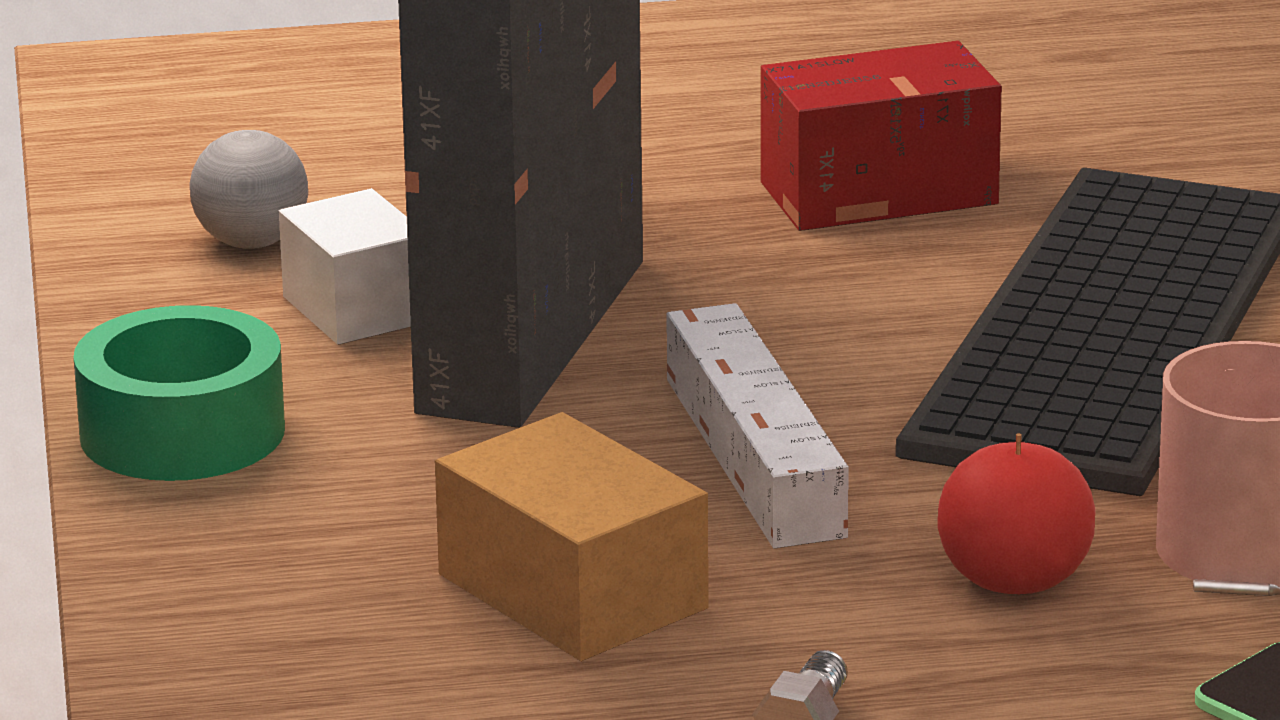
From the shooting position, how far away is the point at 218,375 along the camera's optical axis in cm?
230.1

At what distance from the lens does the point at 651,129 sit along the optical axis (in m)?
2.696

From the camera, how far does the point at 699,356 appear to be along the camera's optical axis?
91.71 inches

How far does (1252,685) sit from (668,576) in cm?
28.0

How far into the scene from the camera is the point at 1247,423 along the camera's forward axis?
2147 millimetres

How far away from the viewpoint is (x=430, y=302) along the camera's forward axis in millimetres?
2332

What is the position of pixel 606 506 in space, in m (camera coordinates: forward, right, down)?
(2.136, -0.016, 0.069)

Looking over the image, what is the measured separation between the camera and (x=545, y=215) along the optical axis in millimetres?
2343

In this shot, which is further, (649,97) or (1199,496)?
(649,97)

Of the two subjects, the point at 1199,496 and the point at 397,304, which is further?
the point at 397,304

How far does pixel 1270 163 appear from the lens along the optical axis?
8.663 feet

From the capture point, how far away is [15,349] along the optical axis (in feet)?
12.888

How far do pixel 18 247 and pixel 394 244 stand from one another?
1.741m

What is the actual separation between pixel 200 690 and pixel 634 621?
0.208m

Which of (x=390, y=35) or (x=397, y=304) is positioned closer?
(x=397, y=304)

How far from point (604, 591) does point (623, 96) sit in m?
0.412

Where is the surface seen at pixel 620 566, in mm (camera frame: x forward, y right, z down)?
(2127, -9, 97)
